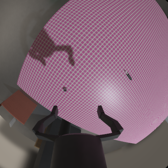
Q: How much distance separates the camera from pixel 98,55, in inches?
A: about 9.1 in
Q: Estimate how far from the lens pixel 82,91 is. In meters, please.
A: about 0.280 m
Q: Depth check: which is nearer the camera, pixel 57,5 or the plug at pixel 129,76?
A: the plug at pixel 129,76
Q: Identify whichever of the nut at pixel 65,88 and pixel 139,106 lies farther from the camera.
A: pixel 139,106
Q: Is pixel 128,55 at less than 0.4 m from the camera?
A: yes
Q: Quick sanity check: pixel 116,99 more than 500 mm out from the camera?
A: no
